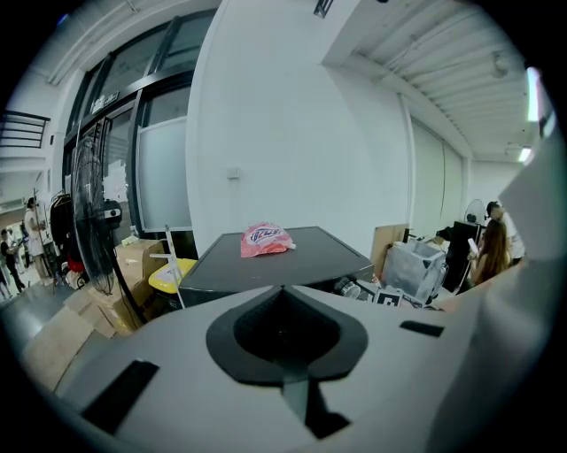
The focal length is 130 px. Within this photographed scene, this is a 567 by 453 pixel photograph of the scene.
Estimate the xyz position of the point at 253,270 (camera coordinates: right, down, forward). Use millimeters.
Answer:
(-87, 148, 395)

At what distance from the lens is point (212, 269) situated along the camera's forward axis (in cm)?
39.8

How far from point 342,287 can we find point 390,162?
148.5 cm

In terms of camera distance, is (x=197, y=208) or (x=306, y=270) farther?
(x=197, y=208)

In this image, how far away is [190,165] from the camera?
868mm

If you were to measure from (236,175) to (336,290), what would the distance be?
972 mm

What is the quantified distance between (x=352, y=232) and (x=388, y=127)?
1.227 m

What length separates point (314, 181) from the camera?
41.26 inches

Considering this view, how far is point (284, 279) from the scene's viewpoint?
344 mm

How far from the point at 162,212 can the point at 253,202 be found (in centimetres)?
113.0

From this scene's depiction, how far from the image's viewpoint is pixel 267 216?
105.7 centimetres

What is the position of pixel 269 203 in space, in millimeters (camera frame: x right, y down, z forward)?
(-97, -149, 1039)

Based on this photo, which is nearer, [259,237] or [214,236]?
[259,237]

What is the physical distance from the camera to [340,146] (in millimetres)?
1008

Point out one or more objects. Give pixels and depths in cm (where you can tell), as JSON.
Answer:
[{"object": "person", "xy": [493, 252]}, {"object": "pouch", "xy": [263, 239], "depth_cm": 55.3}]

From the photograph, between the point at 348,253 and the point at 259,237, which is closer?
the point at 348,253

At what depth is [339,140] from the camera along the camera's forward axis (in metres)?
0.995

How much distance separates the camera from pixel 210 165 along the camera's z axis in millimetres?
912
